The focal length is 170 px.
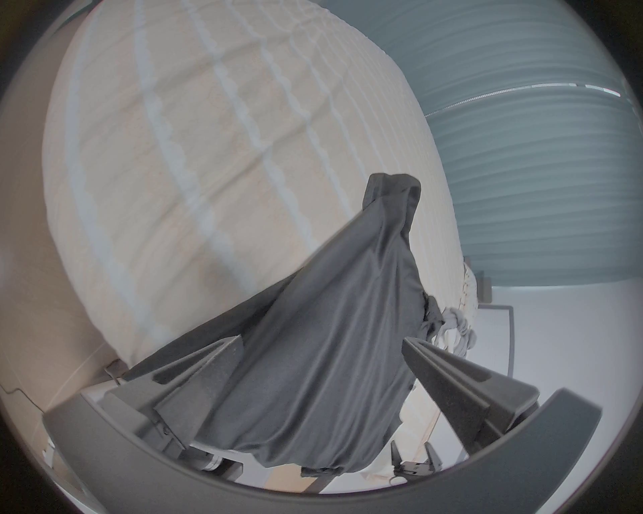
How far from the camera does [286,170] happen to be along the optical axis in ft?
0.520

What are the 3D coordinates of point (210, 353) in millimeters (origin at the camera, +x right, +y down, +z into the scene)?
(-54, 47, 69)

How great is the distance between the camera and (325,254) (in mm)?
174

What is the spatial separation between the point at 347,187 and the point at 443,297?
0.623 metres

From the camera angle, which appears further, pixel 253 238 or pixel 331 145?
pixel 331 145

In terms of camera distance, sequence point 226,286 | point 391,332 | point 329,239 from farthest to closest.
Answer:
point 391,332 > point 329,239 > point 226,286

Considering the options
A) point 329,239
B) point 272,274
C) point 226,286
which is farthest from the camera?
point 329,239

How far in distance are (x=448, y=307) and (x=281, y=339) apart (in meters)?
0.796

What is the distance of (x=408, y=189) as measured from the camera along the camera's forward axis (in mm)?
227

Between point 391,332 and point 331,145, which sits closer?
point 331,145

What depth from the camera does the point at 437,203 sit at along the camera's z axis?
1.969ft

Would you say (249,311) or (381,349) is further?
(381,349)

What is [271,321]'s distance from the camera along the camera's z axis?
0.445ft

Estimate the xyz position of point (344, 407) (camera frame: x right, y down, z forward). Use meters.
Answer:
(0.033, 0.214, 0.197)

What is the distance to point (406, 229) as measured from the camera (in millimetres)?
295

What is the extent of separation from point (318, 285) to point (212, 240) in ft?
0.345

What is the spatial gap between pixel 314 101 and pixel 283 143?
0.337 feet

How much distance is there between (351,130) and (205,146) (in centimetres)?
22.0

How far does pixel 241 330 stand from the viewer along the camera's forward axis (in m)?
0.119

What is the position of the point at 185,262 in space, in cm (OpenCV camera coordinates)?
(-9.5, 0.4, 10.3)

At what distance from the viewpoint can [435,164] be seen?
712 mm

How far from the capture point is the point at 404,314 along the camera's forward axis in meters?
0.316

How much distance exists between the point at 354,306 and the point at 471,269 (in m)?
1.931
